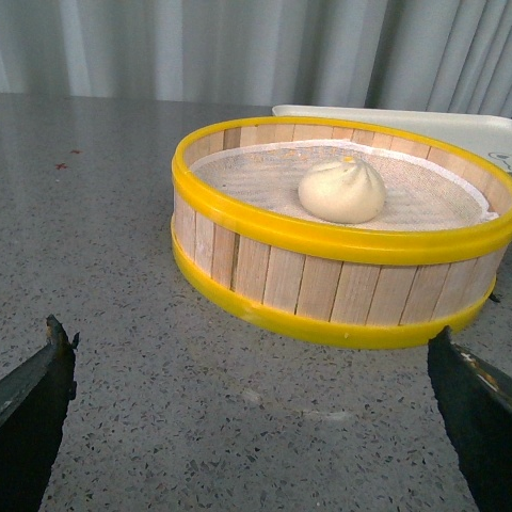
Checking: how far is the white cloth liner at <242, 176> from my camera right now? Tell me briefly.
0.345 meters, roughly.
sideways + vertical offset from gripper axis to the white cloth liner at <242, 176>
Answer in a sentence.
It's 0.019 meters right and 0.043 meters down in the gripper's frame.
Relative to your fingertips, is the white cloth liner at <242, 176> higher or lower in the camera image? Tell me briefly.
The white cloth liner at <242, 176> is higher in the camera image.
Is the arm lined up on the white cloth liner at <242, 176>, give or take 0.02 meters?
No
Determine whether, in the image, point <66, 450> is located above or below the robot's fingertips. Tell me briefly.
In the image, point <66, 450> is below the robot's fingertips.
